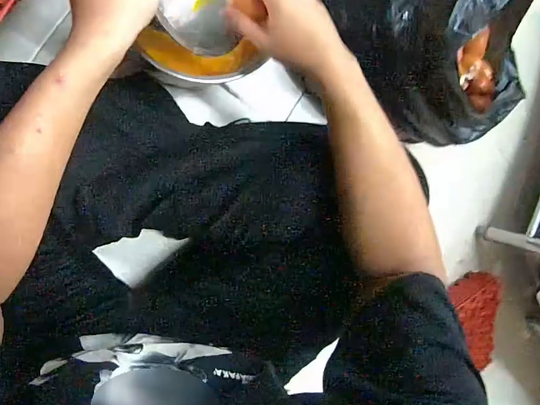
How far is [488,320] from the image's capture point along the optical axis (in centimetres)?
88.2

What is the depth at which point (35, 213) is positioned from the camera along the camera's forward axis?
0.29 metres

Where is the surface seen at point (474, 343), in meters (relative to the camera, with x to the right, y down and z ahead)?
(0.550, 0.351, 0.878)

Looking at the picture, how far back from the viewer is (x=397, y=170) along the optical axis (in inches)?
16.52

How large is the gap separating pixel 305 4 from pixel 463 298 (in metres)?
0.76

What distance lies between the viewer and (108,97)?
46.2cm

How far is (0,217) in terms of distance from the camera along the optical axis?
259mm

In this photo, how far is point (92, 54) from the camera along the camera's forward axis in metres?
0.27

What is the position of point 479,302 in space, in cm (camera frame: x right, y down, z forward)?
(53.1, 23.8, 85.6)

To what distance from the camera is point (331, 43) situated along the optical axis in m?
0.41

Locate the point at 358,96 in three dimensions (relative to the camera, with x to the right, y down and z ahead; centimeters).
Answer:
(10.1, -11.3, 41.7)

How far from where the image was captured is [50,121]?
262mm

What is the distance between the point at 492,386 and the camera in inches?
36.42
